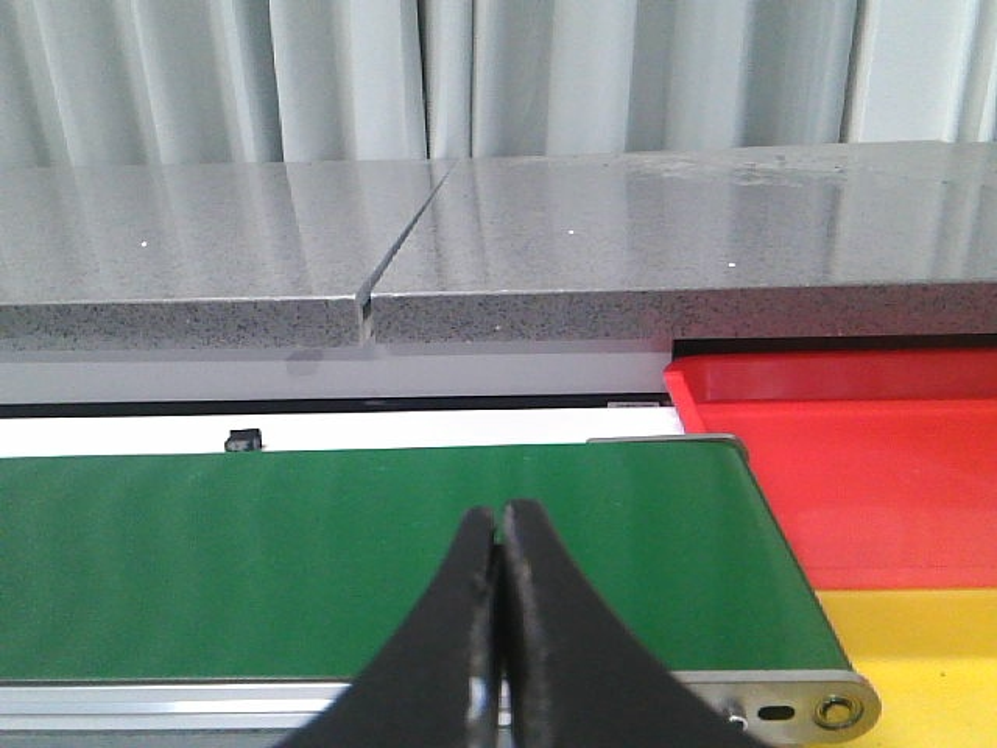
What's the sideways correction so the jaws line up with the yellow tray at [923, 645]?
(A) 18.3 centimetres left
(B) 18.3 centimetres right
(B)

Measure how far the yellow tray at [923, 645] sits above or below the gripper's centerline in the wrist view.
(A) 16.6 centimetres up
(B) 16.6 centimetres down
(B)

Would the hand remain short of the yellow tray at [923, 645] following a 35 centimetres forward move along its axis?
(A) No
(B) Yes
(A)

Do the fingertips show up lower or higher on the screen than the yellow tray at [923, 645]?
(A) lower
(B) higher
(B)

